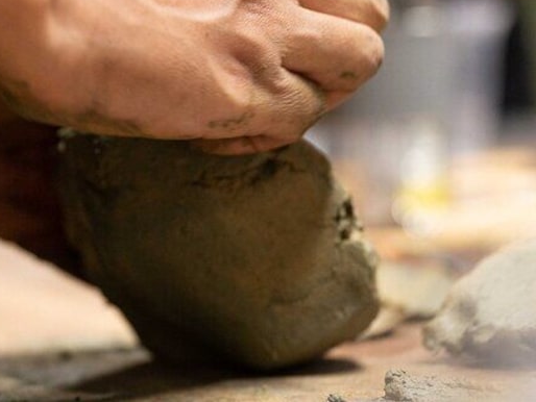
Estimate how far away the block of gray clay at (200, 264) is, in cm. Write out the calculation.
Endpoints: (72, 245), (370, 245)
True span ≈ 9.7 cm
Span in pixels = 370 - 72 = 298 px
Focal length ≈ 3260 px
Depth = focal length × true span / span in pixels = 3260 × 9.7 / 298 = 106.1 cm
